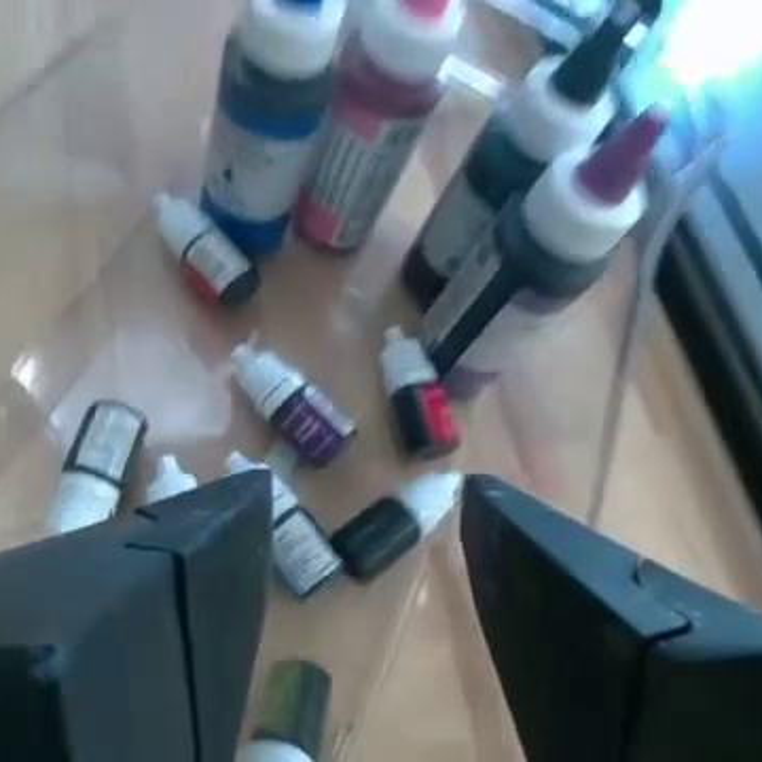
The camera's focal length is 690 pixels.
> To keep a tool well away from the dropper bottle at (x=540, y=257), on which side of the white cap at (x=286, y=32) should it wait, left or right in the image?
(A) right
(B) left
(B) left
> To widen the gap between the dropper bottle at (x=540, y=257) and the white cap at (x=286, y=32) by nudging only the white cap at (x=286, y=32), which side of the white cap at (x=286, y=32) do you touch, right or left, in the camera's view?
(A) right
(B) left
(A) right
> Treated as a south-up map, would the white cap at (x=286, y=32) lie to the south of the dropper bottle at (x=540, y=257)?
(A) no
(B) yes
(B) yes
